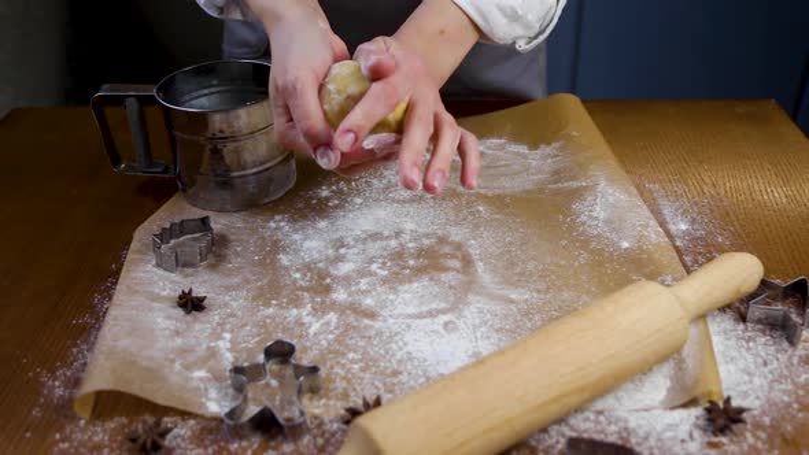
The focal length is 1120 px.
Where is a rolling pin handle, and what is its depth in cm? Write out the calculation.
Pixel: (719, 283)
Edge pixels: (680, 302), (760, 262)
Apparent size = √((760 - 680)² + (302 - 262)²) = 89 px
Actual size ≈ 5.5 cm
Depth = focal length × actual size / apparent size = 1120 × 5.5 / 89 = 69.2 cm
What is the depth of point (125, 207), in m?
0.839
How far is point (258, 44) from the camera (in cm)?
99.4
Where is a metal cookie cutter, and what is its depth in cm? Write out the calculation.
Pixel: (273, 389)
Edge pixels: (225, 420), (313, 365)
Apparent size = √((313 - 225)² + (420 - 365)²) = 104 px
Actual size ≈ 6.1 cm
Depth = focal length × actual size / apparent size = 1120 × 6.1 / 104 = 65.7 cm
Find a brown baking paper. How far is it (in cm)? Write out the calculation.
Pixel: (399, 277)
Edge pixels: (103, 332), (657, 228)
Apparent size = √((657 - 103)² + (332 - 228)²) = 564 px
Actual size ≈ 37.8 cm
Depth = focal length × actual size / apparent size = 1120 × 37.8 / 564 = 75.1 cm
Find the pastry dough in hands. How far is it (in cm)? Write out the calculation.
Pixel: (348, 96)
Edge pixels: (328, 73), (396, 147)
Apparent size = √((396 - 328)² + (147 - 73)²) = 100 px
Actual size ≈ 6.7 cm
Depth = focal length × actual size / apparent size = 1120 × 6.7 / 100 = 75.0 cm
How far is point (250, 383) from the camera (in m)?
0.668
